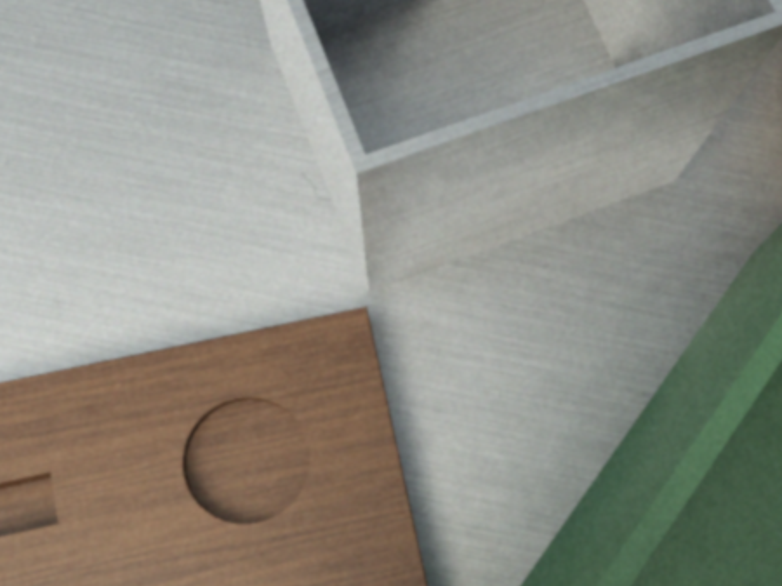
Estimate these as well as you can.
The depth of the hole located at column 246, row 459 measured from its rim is 0.005 meters.
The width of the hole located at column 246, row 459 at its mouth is 0.030 meters.
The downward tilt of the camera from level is 74°.
